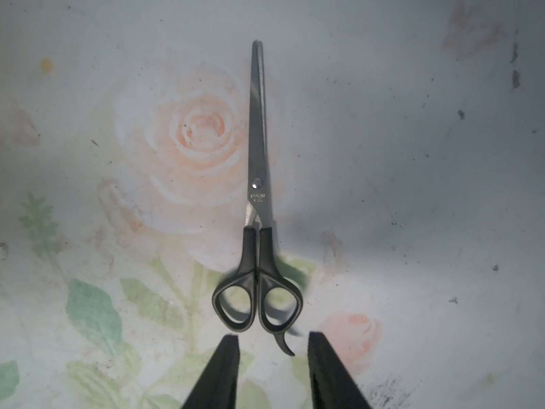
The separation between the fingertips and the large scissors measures 2 inches.
